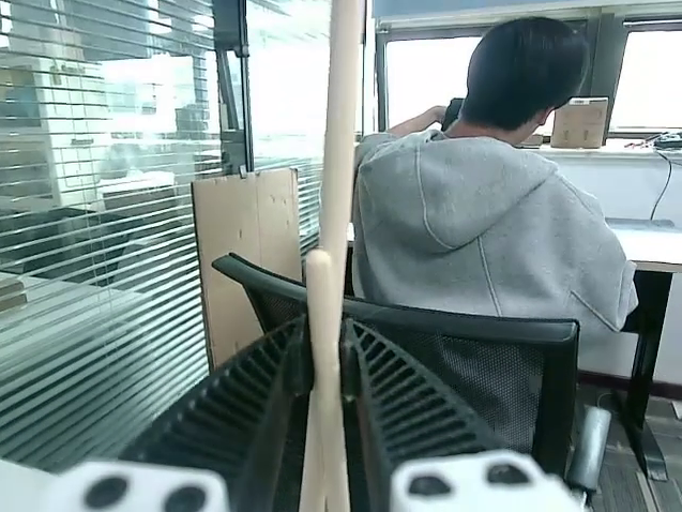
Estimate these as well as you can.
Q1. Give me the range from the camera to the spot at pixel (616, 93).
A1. I'd estimate 66.3 inches.

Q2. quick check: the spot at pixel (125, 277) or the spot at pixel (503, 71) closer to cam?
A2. The spot at pixel (503, 71) is closer.

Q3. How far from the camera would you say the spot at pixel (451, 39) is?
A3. Its depth is about 71.0 inches.

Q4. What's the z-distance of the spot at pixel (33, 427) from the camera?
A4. 30.6 inches.

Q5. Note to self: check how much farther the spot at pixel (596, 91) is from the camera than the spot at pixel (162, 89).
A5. The gap is 28.3 inches.

